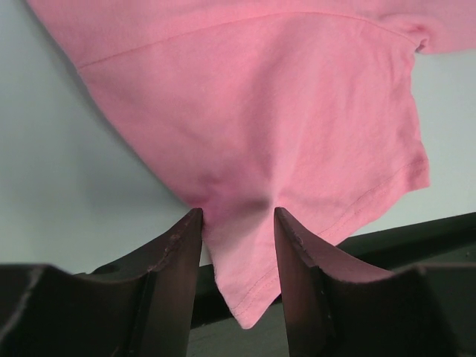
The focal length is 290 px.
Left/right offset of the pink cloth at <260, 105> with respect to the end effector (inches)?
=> 0.5 to the right
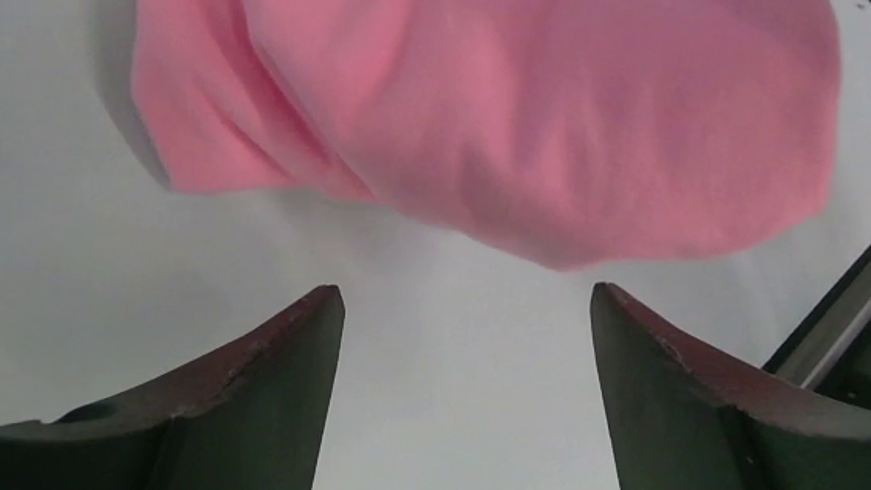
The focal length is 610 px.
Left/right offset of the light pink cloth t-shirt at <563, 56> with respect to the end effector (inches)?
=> 1.0 to the right
